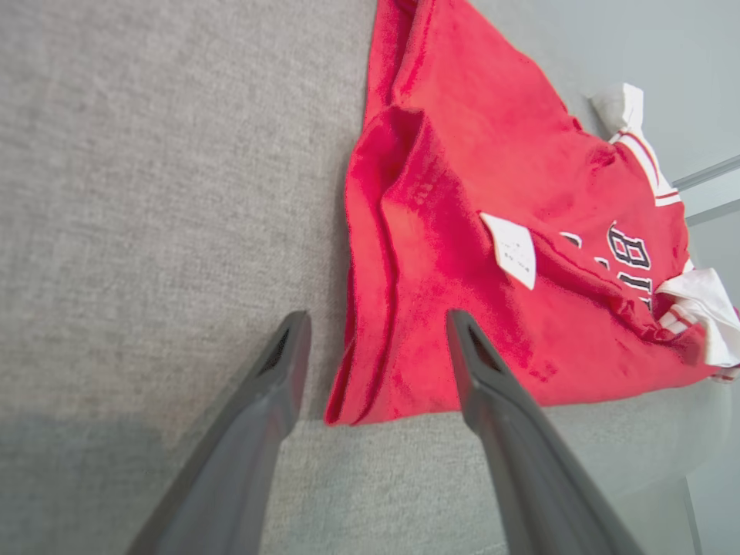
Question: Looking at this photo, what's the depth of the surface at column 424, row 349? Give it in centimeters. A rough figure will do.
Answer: 14 cm from the camera.

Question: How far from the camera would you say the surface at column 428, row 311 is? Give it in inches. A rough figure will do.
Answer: 6 in, roughly.

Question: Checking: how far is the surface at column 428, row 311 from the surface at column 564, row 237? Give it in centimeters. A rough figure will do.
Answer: I'd say 11 cm.

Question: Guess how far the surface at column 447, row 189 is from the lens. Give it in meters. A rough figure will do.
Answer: Looks like 0.14 m.

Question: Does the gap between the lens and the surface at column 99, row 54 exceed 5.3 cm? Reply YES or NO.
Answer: YES

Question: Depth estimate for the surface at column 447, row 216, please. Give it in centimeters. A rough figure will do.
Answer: Maybe 14 cm.

